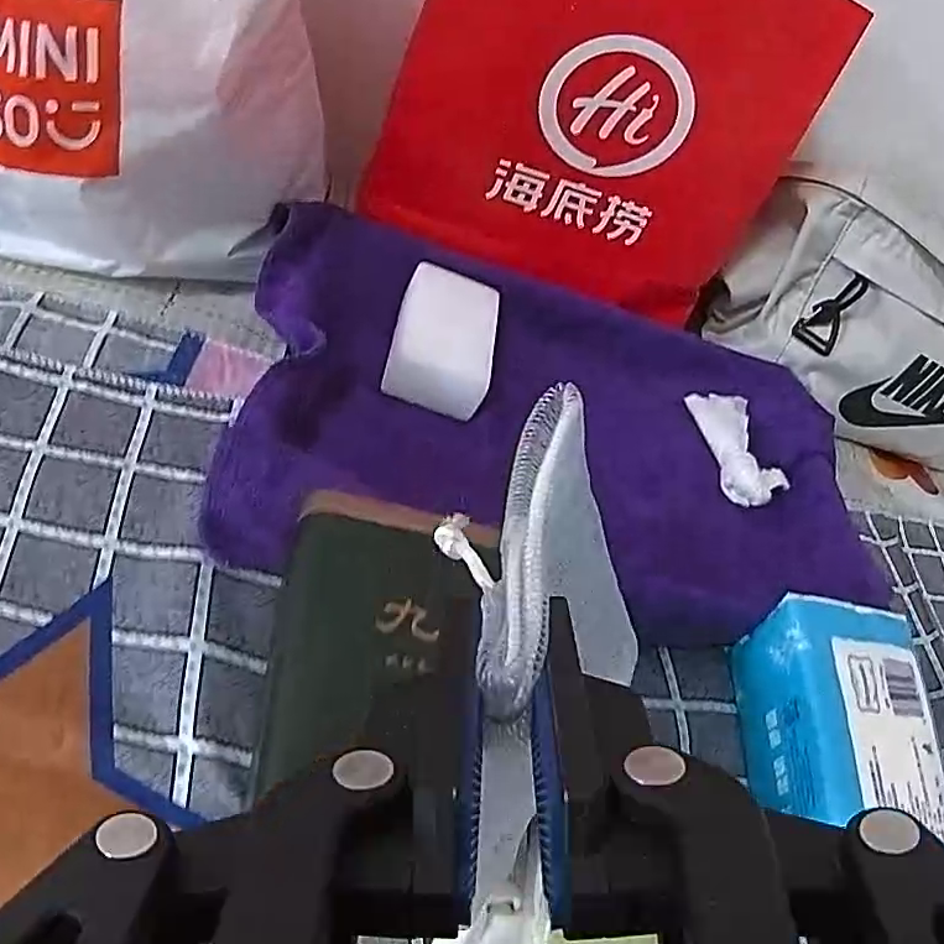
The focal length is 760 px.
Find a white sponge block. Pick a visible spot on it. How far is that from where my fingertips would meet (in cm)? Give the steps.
Where the fingertips would meet: at (499, 624), depth ≈ 13.1 cm
White sponge block: at (442, 339), depth ≈ 38.5 cm
Ahead = object depth - fingertip depth = 38.5 - 13.1 = 25.4 cm
Right of the fingertips ≈ -3.0 cm
Down from the fingertips ≈ -7.9 cm
Total distance = √(ahead² + right² + down²) = √(25.4² + (-3.0)² + (-7.9)²) = 26.8 cm
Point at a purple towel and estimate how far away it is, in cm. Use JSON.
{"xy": [657, 516], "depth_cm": 40.7}
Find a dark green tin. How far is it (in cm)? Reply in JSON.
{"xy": [377, 657], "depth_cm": 22.7}
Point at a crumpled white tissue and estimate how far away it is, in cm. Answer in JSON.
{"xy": [736, 446], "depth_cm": 45.5}
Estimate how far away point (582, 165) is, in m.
0.406
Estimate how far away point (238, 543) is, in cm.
28.3
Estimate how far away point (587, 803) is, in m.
0.070
